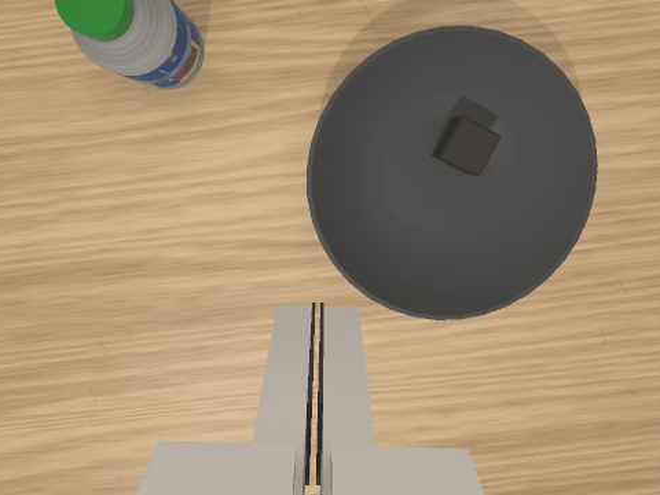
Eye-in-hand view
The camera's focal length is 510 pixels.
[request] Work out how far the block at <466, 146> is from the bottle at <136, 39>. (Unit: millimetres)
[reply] approx 199 mm
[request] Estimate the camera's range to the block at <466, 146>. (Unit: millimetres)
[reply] 326 mm, roughly.
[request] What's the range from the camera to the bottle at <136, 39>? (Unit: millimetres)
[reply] 246 mm, roughly.
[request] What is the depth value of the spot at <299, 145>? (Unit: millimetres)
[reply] I'd estimate 354 mm.
